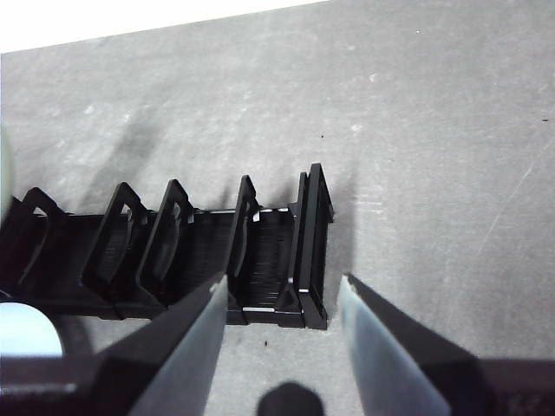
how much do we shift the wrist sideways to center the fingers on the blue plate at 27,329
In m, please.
My estimate is 0.254 meters left.
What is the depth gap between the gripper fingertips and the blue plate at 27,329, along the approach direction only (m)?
Something like 0.212 meters.
